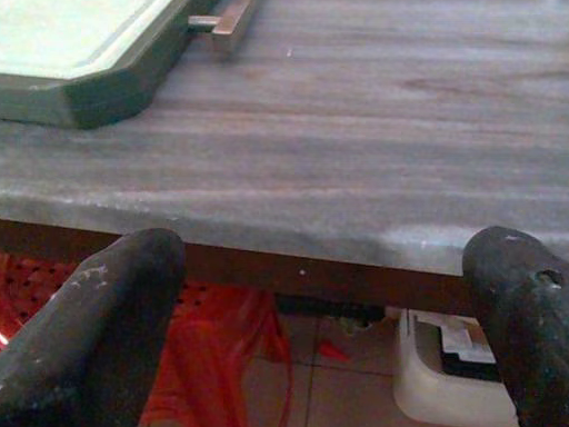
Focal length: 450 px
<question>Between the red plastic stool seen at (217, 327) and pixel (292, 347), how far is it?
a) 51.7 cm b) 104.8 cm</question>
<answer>a) 51.7 cm</answer>
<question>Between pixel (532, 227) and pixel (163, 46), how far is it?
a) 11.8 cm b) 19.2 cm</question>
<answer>b) 19.2 cm</answer>
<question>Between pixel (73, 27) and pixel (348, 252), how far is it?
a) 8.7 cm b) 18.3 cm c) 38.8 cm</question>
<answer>b) 18.3 cm</answer>
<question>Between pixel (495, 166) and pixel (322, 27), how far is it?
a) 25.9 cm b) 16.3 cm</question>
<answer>b) 16.3 cm</answer>
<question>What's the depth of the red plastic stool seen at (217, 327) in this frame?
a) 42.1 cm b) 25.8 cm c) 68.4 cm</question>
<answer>a) 42.1 cm</answer>
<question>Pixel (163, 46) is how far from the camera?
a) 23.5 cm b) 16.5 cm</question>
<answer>a) 23.5 cm</answer>
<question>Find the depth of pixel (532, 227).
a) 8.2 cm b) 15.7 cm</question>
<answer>b) 15.7 cm</answer>
